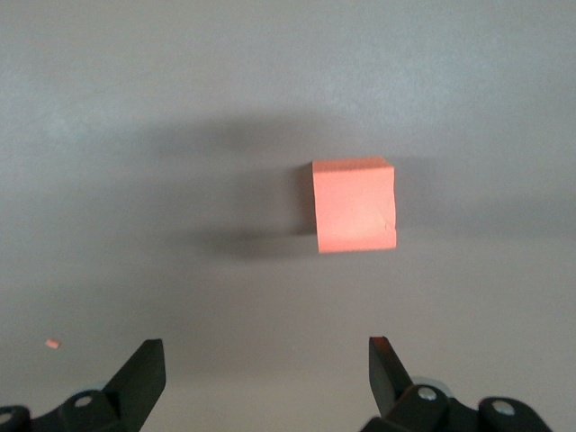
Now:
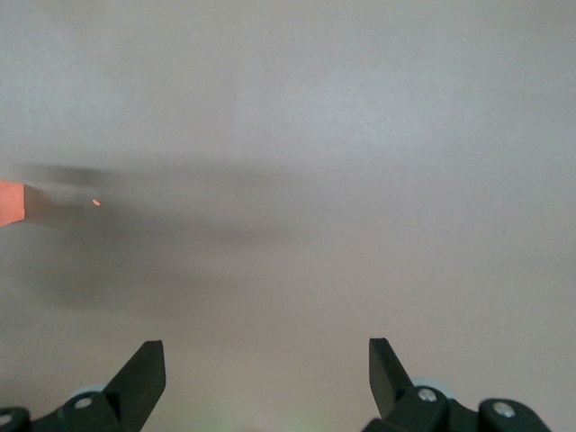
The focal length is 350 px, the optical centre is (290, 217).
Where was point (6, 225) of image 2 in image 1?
out of view
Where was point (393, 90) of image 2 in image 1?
[513, 92]
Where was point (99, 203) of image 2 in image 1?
[57, 343]
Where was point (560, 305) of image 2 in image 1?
out of view
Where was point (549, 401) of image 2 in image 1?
out of view
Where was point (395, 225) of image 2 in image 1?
[532, 319]
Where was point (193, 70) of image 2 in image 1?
[145, 124]
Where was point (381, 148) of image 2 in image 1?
[497, 200]
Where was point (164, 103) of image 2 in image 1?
[113, 186]
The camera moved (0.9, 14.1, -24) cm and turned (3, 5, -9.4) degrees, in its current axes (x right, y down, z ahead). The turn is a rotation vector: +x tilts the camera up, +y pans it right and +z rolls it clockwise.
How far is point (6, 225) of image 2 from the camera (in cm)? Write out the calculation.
Same point in image 1: out of view, so can't triangulate
Depth by eye ≈ 62.1 cm
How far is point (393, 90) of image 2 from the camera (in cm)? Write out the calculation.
Same point in image 1: (513, 92)
Lens distortion: small
Corrected for the turn = (513, 92) rotated by (-3, -5, 9.4) degrees = (484, 151)
Disparity in x = 484 − 393 = 91 px
Pixels from centre = 484 − 290 = 194 px
Depth = (focal length × move right − pixels from centre × move ahead) ÷ disparity = (350 × 0.9 − 194 × (-24)) ÷ 91 = (315 − (-4656)) ÷ 91 = 4971 ÷ 91 = 54.6 cm
